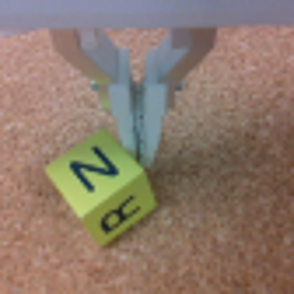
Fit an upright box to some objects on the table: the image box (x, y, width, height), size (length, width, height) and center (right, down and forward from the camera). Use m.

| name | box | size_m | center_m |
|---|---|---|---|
| yellow letter cube | [46, 130, 112, 115] | [0.043, 0.036, 0.037] | [-0.022, 0.017, 0.179] |

